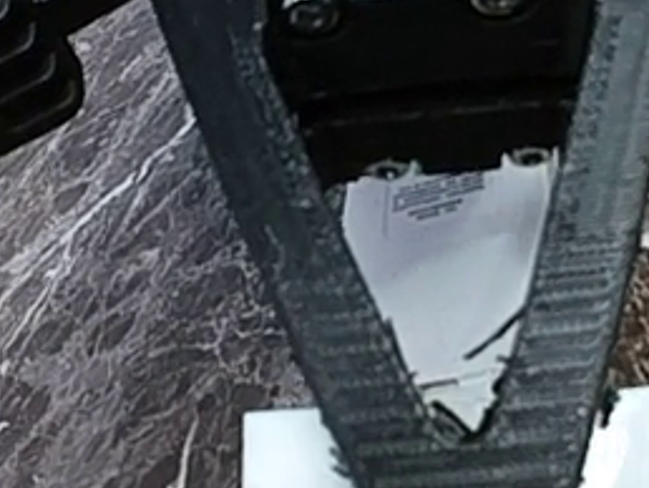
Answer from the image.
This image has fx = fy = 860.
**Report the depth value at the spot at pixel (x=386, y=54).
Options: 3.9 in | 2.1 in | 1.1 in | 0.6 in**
3.9 in

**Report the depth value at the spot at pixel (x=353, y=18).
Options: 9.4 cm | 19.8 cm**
9.4 cm

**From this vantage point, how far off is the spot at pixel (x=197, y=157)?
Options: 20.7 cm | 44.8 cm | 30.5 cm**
30.5 cm

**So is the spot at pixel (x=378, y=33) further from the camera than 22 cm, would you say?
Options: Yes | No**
No

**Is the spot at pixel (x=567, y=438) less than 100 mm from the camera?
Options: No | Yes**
Yes

